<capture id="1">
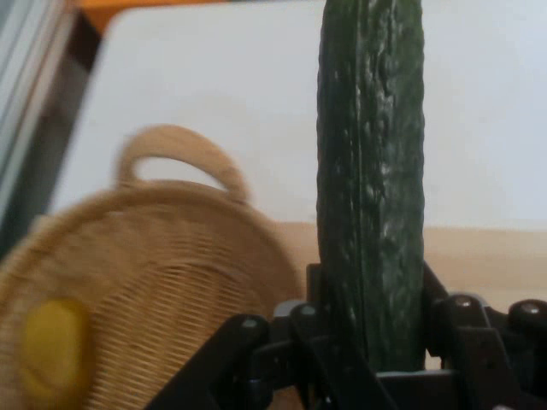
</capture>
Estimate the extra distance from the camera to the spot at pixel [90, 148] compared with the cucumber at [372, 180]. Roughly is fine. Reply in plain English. The spot at pixel [90, 148] is farther from the camera than the cucumber at [372, 180] by 40 centimeters.
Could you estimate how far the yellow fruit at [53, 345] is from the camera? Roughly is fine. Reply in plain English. The yellow fruit at [53, 345] lies at roughly 39 centimeters from the camera.
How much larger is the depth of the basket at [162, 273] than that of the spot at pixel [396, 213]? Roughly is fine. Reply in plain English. The range offset of the basket at [162, 273] beyond the spot at pixel [396, 213] is 28 centimeters.
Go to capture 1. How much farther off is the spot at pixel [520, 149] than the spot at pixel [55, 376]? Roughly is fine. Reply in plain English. Taking the spot at pixel [55, 376] as the reference, the spot at pixel [520, 149] is farther away by 8 centimeters.
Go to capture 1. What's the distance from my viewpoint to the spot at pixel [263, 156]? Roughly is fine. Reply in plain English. The range from the camera to the spot at pixel [263, 156] is 50 centimeters.
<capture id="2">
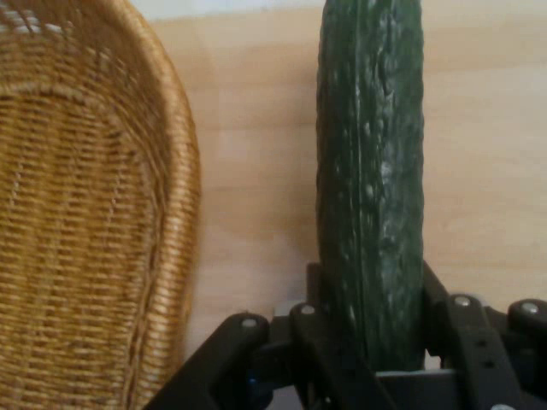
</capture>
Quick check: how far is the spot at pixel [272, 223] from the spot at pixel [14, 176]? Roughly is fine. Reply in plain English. The actual distance between the spot at pixel [272, 223] and the spot at pixel [14, 176] is close to 14 centimeters.
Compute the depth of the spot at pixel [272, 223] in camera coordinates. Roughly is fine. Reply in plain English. Relative to the camera, the spot at pixel [272, 223] sits at a depth of 24 centimeters.
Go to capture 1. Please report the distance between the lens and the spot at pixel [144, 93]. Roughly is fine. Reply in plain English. In camera coordinates, the spot at pixel [144, 93] has a depth of 56 centimeters.
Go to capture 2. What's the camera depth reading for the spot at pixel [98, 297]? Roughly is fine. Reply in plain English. The spot at pixel [98, 297] appears at a camera distance of 25 centimeters.
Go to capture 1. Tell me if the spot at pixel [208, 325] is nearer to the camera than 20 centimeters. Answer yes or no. No.
